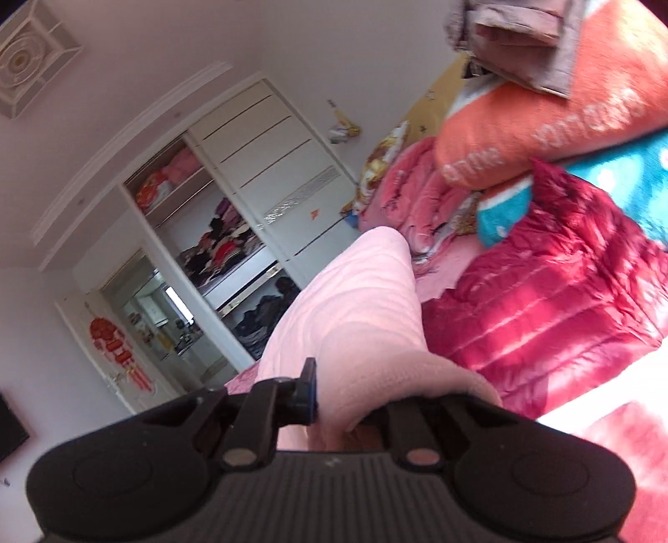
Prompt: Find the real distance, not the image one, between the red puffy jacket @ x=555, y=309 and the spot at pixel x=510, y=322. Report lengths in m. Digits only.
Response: 0.053

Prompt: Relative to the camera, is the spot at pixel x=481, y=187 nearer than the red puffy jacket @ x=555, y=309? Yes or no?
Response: no

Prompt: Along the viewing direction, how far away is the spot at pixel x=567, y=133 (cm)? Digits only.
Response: 26.8

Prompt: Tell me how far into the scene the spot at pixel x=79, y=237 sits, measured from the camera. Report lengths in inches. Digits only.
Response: 87.1

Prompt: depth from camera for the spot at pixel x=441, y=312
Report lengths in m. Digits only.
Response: 0.428

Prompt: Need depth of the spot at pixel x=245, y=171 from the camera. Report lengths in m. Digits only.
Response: 2.341

